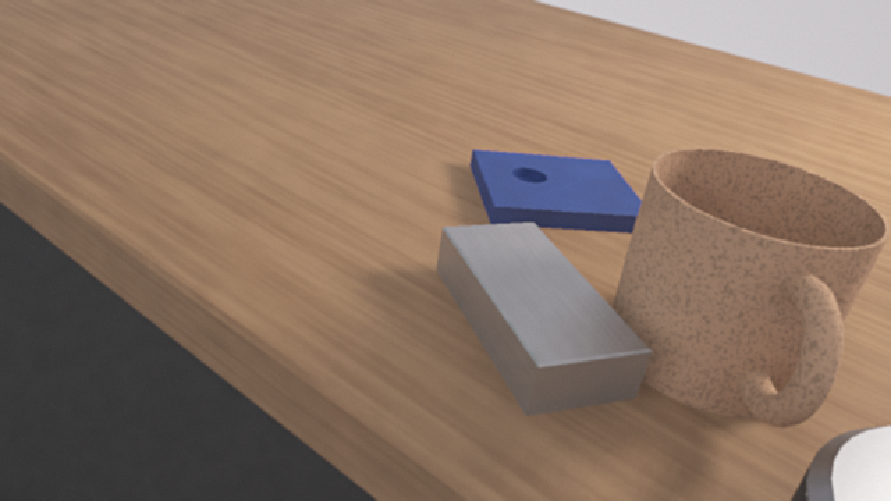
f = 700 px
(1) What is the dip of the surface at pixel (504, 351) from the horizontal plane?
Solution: roughly 90 deg
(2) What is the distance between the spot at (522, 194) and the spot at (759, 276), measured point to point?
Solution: roughly 15.0 cm
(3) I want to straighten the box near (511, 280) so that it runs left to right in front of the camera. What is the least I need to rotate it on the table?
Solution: roughly 70 deg
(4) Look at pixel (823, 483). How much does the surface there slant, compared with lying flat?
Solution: roughly 45 deg
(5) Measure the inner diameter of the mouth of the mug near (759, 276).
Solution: roughly 7.3 cm
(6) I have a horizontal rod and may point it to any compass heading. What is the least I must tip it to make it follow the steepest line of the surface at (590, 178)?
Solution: roughly 0 deg
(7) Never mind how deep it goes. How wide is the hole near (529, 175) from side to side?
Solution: roughly 1.8 cm
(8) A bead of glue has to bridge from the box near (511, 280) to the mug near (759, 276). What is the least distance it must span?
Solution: roughly 0.6 cm
